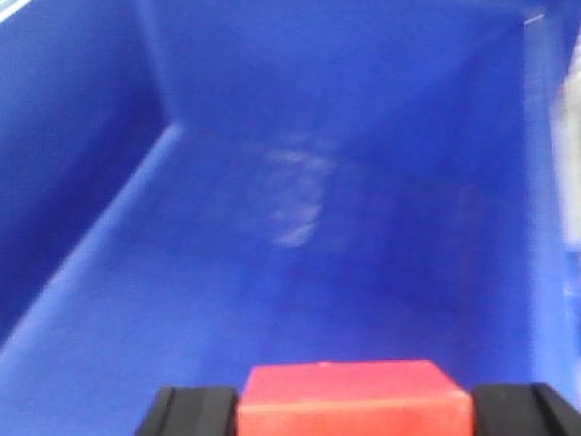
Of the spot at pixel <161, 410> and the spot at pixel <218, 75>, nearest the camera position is the spot at pixel <161, 410>.
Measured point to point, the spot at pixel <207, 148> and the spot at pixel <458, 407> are 57 centimeters apart.
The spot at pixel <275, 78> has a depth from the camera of 62 centimeters.
